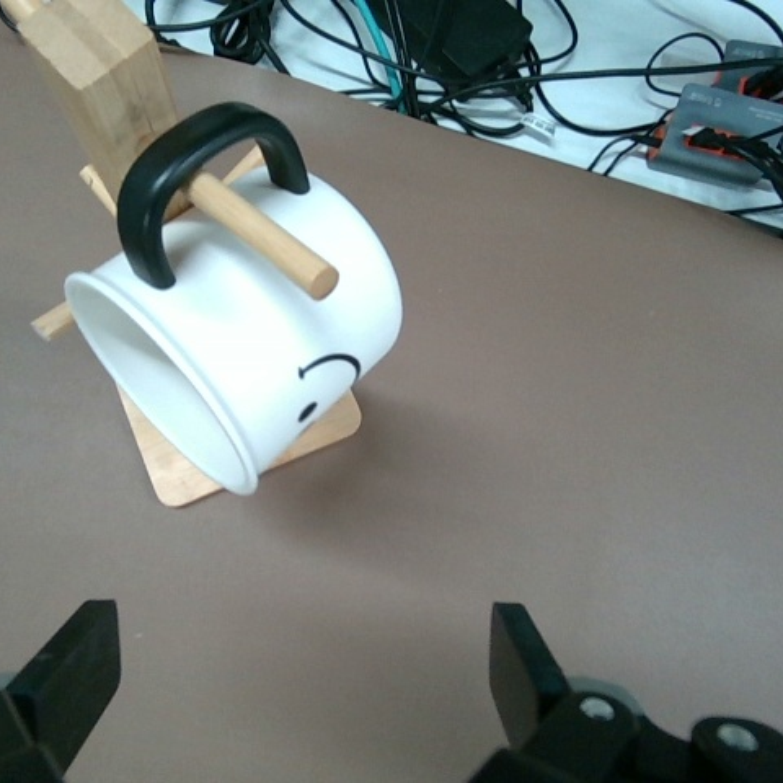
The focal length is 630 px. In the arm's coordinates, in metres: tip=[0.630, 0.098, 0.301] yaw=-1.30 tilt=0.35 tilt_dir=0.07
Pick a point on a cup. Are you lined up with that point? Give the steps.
Cup: pixel (229, 358)
Going straight down, the gripper lands at: (303, 589)
Gap right in the picture ~ -0.023 m
Gap up in the picture ~ 0.079 m
Picture right, in the arm's axes = (cos(yaw), sin(yaw)) = (cos(-1.30), sin(-1.30)) = (0.267, -0.964)
Picture up, in the arm's axes = (-sin(yaw), cos(yaw)) = (0.964, 0.267)
Move = gap right * picture right + gap up * picture up = -0.023 * (0.267, -0.964) + 0.079 * (0.964, 0.267) = (0.070, 0.043) m
Target = tip + move = (0.630, 0.098) + (0.070, 0.043) = (0.700, 0.141) m
Length of the move = sqrt(0.070**2 + 0.043**2) = 0.082 m
Lined up (within 0.02 m)? 0.082 >= 0.02, so no
